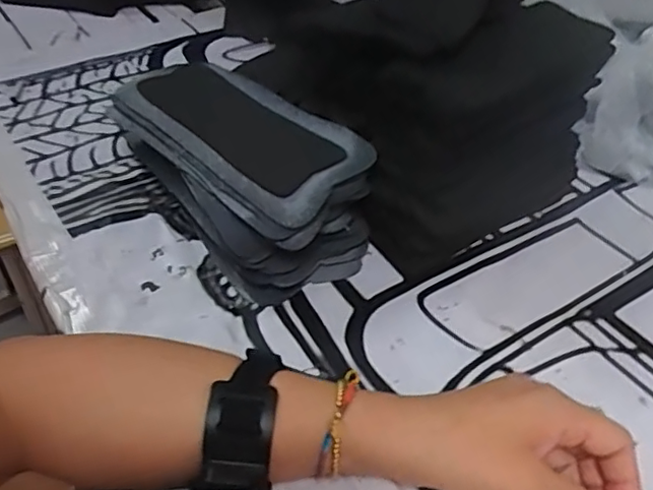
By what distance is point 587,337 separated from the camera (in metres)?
0.440

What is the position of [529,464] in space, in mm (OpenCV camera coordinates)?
(101, 109, 306)

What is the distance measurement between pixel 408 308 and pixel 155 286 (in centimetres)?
19.3

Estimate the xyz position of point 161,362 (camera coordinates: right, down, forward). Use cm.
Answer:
(-9.3, 6.6, 33.7)

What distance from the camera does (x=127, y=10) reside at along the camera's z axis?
0.906 m

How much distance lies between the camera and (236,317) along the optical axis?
0.438m

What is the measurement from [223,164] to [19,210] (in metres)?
0.207

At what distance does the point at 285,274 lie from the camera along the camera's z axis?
44.4 cm

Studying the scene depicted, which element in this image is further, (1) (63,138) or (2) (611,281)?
(1) (63,138)

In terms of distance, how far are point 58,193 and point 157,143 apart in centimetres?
12.8

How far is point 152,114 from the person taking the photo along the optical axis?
504mm

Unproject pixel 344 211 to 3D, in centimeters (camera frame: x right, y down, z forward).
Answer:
(1.4, -2.5, 46.0)

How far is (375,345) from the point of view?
0.423 meters

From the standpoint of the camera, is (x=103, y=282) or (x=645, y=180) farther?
(x=645, y=180)

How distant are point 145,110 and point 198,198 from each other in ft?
0.371

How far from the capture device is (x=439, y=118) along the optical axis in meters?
0.417

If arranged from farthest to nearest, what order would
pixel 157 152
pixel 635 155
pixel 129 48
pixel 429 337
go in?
pixel 129 48 > pixel 635 155 > pixel 157 152 > pixel 429 337

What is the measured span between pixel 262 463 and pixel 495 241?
0.290 metres

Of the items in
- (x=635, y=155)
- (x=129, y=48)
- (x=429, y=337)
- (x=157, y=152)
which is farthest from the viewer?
(x=129, y=48)

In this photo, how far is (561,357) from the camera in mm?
425

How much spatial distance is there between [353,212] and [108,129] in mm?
300

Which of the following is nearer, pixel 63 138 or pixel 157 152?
pixel 157 152

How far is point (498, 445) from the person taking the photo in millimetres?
307
